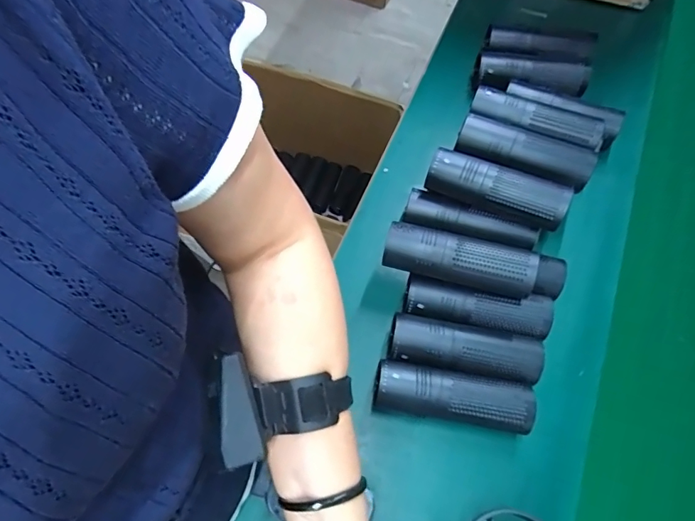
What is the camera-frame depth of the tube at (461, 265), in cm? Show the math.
Edge pixels: (385, 240), (536, 278)
Real span parallel to the image plane ~ 17.9 cm
Span in the image = sqrt((536 - 385)**2 + (278 - 240)**2) = 156 px
Focal length ~ 460 px
Depth = focal length * real span / span in the image = 460 * 17.9 / 156 = 52.8 cm
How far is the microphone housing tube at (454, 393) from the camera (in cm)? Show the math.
Edge pixels: (375, 384), (536, 411)
Real span parallel to the image plane ~ 18.0 cm
Span in the image = sqrt((536 - 375)**2 + (411 - 384)**2) = 163 px
Depth = focal length * real span / span in the image = 460 * 18.0 / 163 = 50.8 cm
